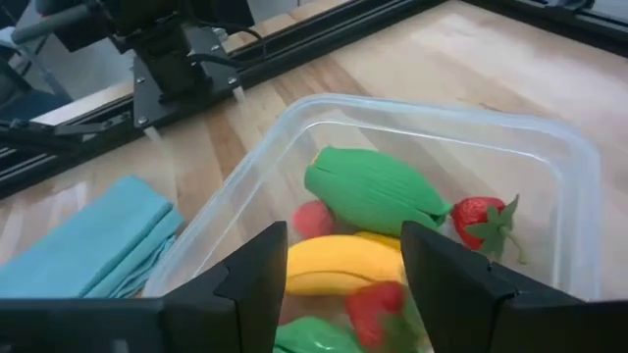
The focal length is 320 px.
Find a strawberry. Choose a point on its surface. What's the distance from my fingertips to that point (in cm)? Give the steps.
Where the fingertips would meet: pixel (346, 233), depth ≈ 10.9 cm
Strawberry: pixel (481, 214), depth ≈ 17.7 cm
Ahead = object depth - fingertip depth = 17.7 - 10.9 = 6.8 cm
Right of the fingertips ≈ 8.2 cm
Down from the fingertips ≈ 0.1 cm
Straight-line distance = √(ahead² + right² + down²) = √(6.8² + 8.2² + 0.1²) = 10.7 cm
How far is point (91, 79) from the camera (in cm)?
225.3
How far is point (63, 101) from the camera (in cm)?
133.2
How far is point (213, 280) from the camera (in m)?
0.065
